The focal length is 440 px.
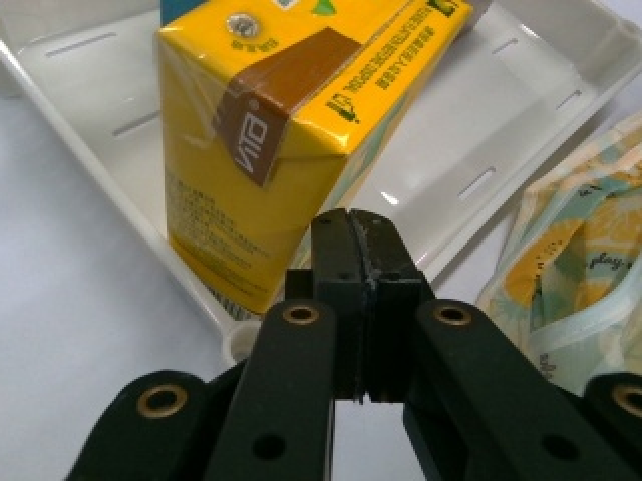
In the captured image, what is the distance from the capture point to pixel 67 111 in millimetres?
185

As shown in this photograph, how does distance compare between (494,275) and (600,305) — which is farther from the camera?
(494,275)

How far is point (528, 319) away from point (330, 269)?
0.120 m

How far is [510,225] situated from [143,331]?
179 millimetres

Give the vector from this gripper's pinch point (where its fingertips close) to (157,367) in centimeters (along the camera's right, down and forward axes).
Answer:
(-6.4, 4.3, 4.0)

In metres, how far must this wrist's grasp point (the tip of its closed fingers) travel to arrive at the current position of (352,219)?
0.010

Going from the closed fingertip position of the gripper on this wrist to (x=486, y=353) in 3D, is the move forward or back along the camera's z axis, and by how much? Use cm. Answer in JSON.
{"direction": "back", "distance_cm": 4.7}

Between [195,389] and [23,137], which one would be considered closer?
[195,389]

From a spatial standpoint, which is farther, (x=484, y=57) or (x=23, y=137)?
(x=484, y=57)

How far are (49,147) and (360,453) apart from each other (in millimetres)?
174

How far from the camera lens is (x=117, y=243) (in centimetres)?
16.7

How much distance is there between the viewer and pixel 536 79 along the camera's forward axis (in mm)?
288

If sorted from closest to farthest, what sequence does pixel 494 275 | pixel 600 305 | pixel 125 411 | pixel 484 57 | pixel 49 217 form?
1. pixel 125 411
2. pixel 600 305
3. pixel 49 217
4. pixel 494 275
5. pixel 484 57

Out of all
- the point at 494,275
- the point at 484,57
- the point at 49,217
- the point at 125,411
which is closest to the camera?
the point at 125,411

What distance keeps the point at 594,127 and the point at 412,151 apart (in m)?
0.143

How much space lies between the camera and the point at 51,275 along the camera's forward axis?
0.510 ft

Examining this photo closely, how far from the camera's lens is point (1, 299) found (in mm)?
148

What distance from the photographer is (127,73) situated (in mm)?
203

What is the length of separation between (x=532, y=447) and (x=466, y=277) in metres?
0.163

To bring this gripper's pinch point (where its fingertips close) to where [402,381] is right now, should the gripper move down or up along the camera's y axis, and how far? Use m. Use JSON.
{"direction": "down", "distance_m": 0.025}

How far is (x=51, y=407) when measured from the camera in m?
0.138

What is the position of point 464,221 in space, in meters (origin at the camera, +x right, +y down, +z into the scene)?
(0.070, -0.009, 0.215)

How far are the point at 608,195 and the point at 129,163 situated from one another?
205 millimetres

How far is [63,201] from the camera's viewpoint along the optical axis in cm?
16.9

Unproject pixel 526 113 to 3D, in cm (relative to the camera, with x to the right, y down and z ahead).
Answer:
(12.5, -7.8, 27.0)

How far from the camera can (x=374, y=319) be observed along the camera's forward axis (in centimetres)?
8.1

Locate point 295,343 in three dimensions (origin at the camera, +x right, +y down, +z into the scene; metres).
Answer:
(-0.004, 0.016, 0.067)
